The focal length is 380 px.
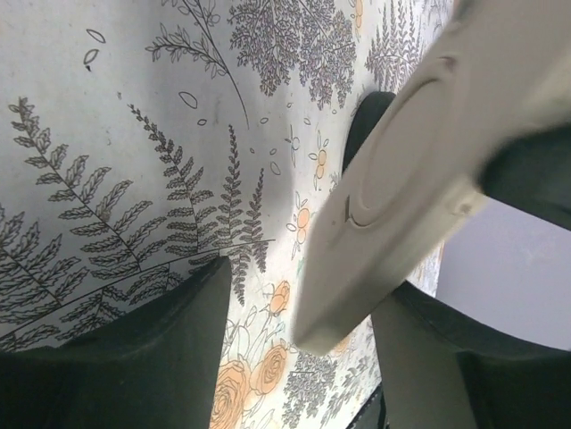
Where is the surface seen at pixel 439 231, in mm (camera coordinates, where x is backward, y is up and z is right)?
(-92, -4, 38)

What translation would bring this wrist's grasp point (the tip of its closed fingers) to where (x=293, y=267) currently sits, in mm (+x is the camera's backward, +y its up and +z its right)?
(-59, -8, -2)

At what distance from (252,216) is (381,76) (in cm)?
17.5

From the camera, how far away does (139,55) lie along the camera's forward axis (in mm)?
110

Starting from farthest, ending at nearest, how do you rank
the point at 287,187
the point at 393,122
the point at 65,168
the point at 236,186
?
the point at 287,187
the point at 236,186
the point at 393,122
the point at 65,168

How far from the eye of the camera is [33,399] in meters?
0.048

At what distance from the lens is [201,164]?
137 mm

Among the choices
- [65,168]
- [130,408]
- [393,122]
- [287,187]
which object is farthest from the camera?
[287,187]

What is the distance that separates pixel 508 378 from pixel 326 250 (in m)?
0.087

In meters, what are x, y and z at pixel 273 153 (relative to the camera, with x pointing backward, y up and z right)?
(-0.175, 0.028, -0.005)

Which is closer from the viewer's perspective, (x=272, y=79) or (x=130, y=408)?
(x=130, y=408)

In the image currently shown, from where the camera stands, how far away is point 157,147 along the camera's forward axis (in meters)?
0.120

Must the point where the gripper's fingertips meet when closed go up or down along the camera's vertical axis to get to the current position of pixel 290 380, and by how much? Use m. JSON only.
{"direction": "down", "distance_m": 0.078}

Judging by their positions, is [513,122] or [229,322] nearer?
[513,122]

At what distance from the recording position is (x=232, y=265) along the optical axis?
16.2cm

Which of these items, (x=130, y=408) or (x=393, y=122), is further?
(x=393, y=122)

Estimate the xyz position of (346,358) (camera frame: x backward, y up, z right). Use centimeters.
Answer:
(-31.3, -11.9, 5.1)

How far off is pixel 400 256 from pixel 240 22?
0.104m

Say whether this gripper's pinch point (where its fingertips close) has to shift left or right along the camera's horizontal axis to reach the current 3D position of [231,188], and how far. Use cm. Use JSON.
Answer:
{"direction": "left", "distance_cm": 2.7}

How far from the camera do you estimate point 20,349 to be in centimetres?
9.5

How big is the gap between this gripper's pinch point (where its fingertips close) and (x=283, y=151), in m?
0.060

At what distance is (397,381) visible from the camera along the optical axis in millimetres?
103

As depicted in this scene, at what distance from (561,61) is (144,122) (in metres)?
0.103

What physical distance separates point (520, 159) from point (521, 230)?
0.769m

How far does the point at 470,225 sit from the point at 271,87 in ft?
2.361

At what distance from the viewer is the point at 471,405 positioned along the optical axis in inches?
2.25

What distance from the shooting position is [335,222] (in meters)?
0.134
